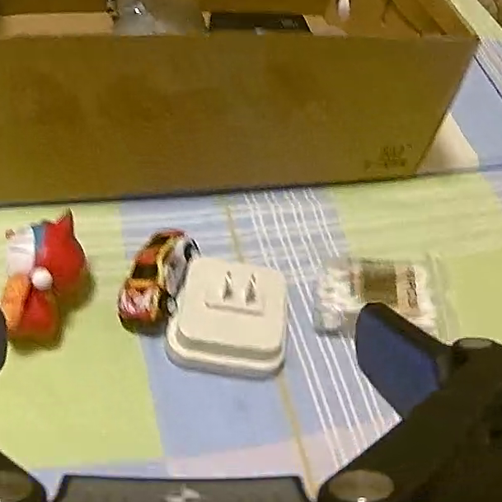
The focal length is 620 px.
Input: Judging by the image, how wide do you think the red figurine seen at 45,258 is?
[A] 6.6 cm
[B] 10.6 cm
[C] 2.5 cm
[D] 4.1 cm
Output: D
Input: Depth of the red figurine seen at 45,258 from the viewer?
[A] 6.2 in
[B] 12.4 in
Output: B
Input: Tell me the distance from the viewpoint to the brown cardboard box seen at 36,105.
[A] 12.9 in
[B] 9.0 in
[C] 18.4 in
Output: A
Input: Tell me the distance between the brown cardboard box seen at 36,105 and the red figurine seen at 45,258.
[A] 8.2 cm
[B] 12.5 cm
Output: A
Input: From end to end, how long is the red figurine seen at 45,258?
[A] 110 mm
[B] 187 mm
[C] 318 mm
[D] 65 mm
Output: D
